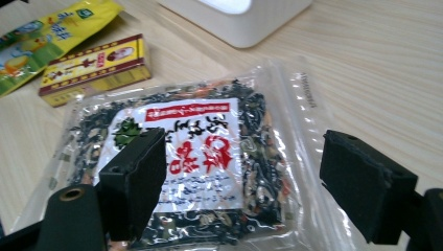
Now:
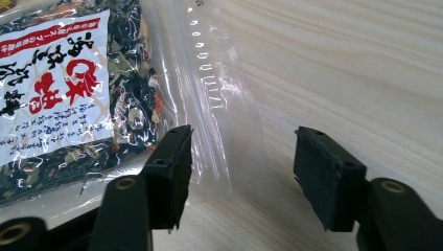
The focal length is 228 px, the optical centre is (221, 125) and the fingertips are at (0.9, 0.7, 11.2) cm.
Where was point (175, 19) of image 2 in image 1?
[293, 115]
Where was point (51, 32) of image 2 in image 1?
[190, 108]
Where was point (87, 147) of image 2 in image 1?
[221, 214]
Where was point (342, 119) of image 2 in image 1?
out of view
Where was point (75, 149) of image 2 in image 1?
[210, 213]
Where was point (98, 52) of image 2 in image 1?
[232, 133]
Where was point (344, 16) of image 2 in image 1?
out of view
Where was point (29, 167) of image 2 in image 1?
[167, 221]
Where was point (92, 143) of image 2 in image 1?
[224, 211]
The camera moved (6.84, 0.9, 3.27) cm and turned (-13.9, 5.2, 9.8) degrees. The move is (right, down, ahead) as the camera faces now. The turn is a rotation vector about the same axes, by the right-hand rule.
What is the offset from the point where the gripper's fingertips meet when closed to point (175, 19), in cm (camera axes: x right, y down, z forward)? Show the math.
Same point in image 1: (293, 115)
Lens distortion: small
With the camera's turn undone = (293, 115) rotated by (13.9, -5.2, -9.8) degrees = (266, 48)
Parallax in x = 266 - 175 = 91 px
Pixels from centre = 266 - 221 = 45 px
Depth = (focal length * move right - pixels from centre * move ahead) / parallax = (228 * 6.84 - 45 * 3.27) / 91 = (1559.52 - 147.15) / 91 = 1412.37 / 91 = 15.5 cm
Right of the camera = (x - centre x) * depth / focal length = (175 - 221) * 15.5 / 228 = -3.1 cm
Down from the camera = (y - centre y) * depth / focal length = (19 - 125) * 15.5 / 228 = -7.2 cm
From the fingertips = (right, down, depth) - fingertips = (-3.1, -7.2, 15.5) - (0.9, 0.7, 11.2) = (-4.0, -7.9, 4.3) cm
Between the fingers? no
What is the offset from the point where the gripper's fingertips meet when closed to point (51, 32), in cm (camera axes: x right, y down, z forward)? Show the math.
Same point in image 1: (190, 108)
Lens distortion: small
With the camera's turn undone = (190, 108) rotated by (13.9, -5.2, -9.8) degrees = (159, 58)
Parallax in x = 159 - 51 = 108 px
Pixels from centre = 159 - 221 = -62 px
Depth = (focal length * move right - pixels from centre * move ahead) / parallax = (228 * 6.84 - (-62) * 3.27) / 108 = (1559.52 - (-202.74)) / 108 = 1762.26 / 108 = 16.3 cm
Right of the camera ~ -12.3 cm
Down from the camera ~ -6.7 cm
From the fingertips = (right, down, depth) - fingertips = (-12.3, -6.7, 16.3) - (0.9, 0.7, 11.2) = (-13.2, -7.4, 5.1) cm
Between the fingers? no
